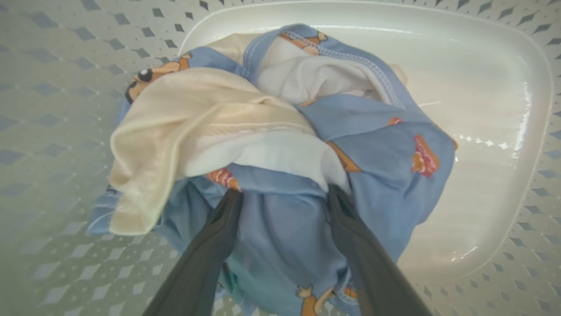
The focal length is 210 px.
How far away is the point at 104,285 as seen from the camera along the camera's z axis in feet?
0.364

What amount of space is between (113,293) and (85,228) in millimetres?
45

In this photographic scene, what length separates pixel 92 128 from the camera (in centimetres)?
12.3

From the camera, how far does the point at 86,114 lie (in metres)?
0.119

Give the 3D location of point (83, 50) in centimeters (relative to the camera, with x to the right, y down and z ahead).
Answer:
(-10.4, -6.3, 10.7)

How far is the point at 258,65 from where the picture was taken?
5.33 inches

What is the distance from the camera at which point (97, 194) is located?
13.3cm

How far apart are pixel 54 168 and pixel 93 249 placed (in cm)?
5.1

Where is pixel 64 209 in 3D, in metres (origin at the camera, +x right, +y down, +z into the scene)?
(-0.125, 0.024, 0.118)

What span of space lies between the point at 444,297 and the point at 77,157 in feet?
0.917

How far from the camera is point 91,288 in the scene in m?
0.107

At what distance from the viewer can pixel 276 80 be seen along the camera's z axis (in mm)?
127

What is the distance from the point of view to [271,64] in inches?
5.31

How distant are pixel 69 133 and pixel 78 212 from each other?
48 mm

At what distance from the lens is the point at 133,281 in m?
0.119

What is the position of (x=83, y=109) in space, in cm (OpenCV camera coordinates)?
(-11.2, -3.4, 11.7)

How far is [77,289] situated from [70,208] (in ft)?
0.154

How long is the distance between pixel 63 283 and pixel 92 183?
57mm
